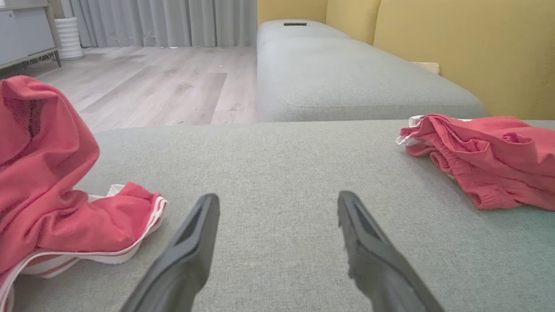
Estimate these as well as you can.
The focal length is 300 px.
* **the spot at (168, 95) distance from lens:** 1.952 metres
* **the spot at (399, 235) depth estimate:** 0.260 metres
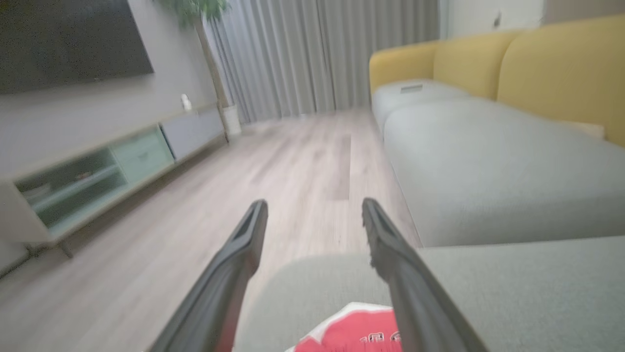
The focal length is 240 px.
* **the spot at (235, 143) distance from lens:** 2.918 metres
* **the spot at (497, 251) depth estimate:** 0.373 metres
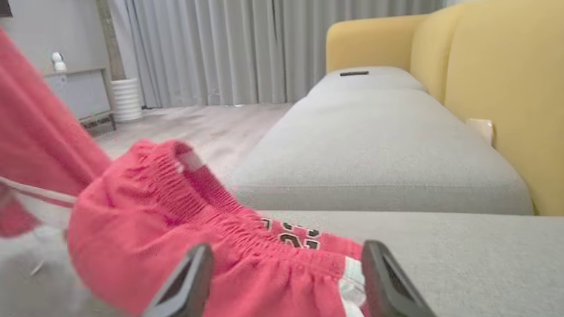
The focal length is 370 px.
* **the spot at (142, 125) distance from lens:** 3.295 metres
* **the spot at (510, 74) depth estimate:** 0.844 metres
